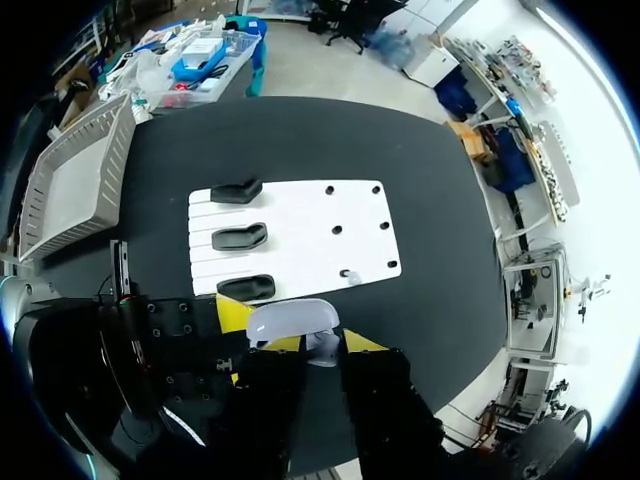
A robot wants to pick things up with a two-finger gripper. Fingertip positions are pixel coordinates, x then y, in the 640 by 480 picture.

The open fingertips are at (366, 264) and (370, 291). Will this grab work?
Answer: No

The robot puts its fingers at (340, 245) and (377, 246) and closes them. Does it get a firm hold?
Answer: No

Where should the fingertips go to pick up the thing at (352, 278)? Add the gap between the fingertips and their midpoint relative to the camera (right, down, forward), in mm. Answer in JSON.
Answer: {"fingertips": [[345, 262], [347, 290]], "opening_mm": 39, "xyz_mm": [30, 34, 284]}

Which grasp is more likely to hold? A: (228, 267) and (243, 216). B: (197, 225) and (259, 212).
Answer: A

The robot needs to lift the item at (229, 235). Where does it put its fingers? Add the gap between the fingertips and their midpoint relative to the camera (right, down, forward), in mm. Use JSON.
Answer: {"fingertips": [[238, 223], [243, 260]], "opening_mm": 48, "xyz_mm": [-104, -12, 246]}

